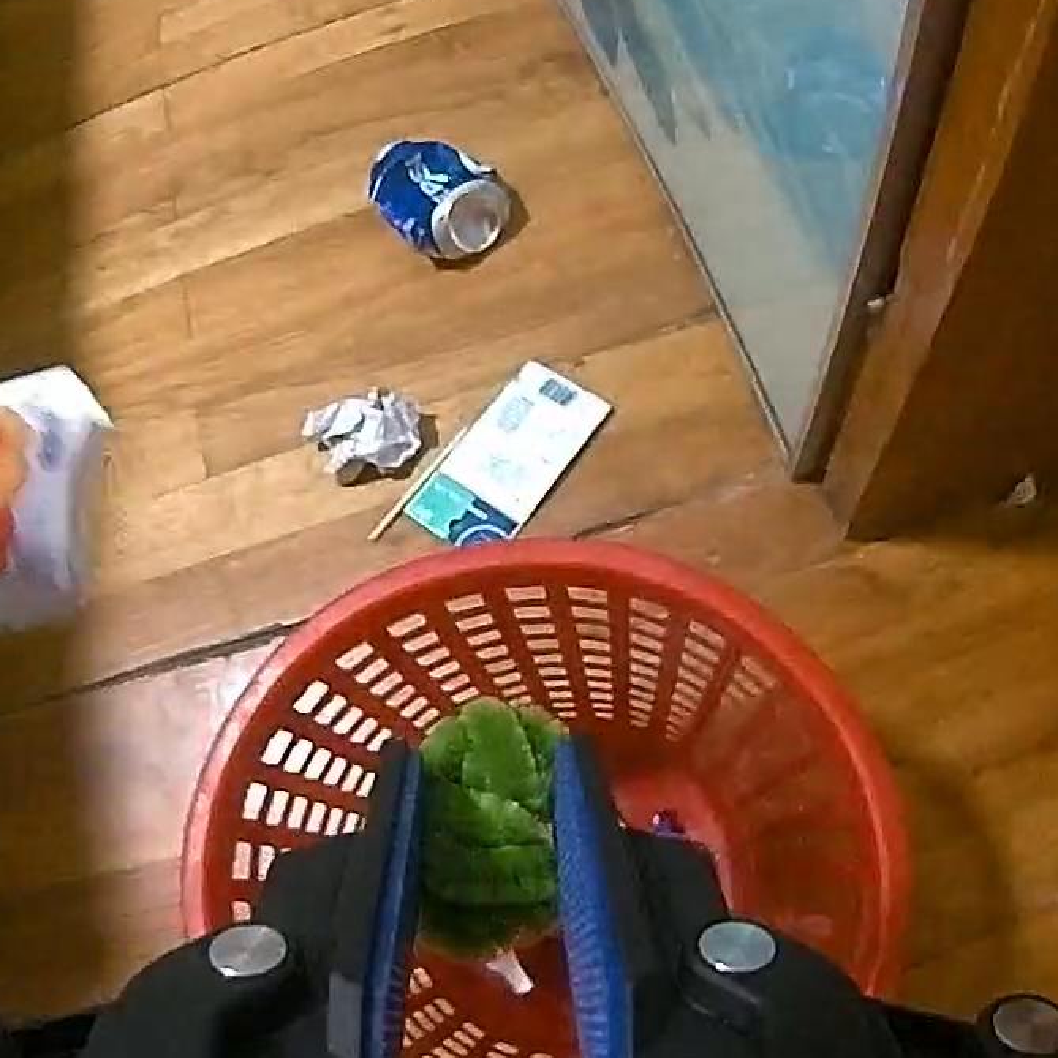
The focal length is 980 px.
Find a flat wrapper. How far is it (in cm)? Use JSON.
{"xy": [513, 473], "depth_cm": 66.0}
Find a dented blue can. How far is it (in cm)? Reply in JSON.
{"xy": [443, 203], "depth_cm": 69.1}
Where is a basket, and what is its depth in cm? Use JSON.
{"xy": [639, 584], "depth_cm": 37.2}
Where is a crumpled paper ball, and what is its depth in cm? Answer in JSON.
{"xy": [364, 435], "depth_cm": 65.9}
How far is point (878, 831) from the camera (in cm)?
31.6
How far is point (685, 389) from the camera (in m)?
0.664
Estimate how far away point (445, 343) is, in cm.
70.6
